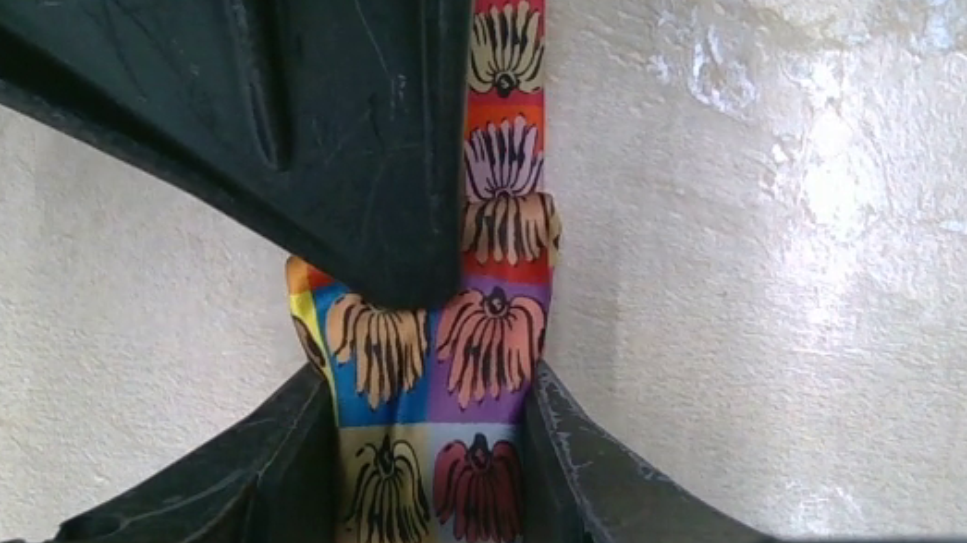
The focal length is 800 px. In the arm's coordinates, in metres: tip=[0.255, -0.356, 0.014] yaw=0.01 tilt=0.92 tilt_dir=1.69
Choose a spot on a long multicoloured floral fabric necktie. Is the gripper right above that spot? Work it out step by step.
Long multicoloured floral fabric necktie: at (428, 372)
Spot straight below the gripper: (434, 369)
Gap right in the image ≈ 0.004 m
Gap up in the image ≈ 0.002 m
Image right, in the arm's axes = (cos(yaw), sin(yaw)) = (cos(0.01), sin(0.01)) = (1.000, 0.010)
Image up, in the arm's axes = (-sin(yaw), cos(yaw)) = (-0.010, 1.000)
Move = gap right × image right + gap up × image up = 0.004 × (1.000, 0.010) + 0.002 × (-0.010, 1.000) = (0.004, 0.002) m
Target = tip + move = (0.255, -0.356) + (0.004, 0.002) = (0.259, -0.354) m
Distance to move = √(0.004² + 0.002²) = 0.004 m
Lined up (within 0.02 m)? 0.004 < 0.02, so yes
